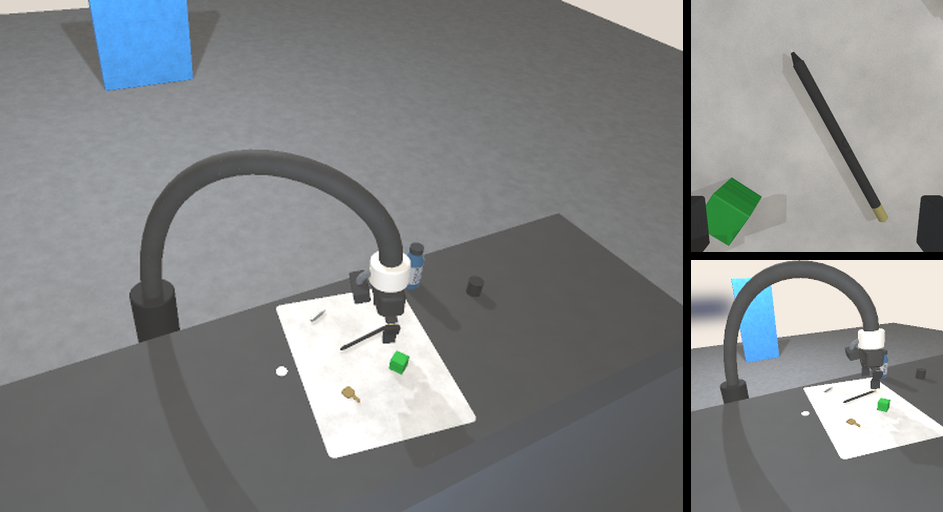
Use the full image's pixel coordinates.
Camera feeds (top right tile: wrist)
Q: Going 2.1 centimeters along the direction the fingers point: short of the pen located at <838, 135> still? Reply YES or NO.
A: YES
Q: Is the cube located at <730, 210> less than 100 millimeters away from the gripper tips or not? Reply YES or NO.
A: YES
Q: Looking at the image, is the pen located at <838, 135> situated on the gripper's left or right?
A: Pretty sure it's right.
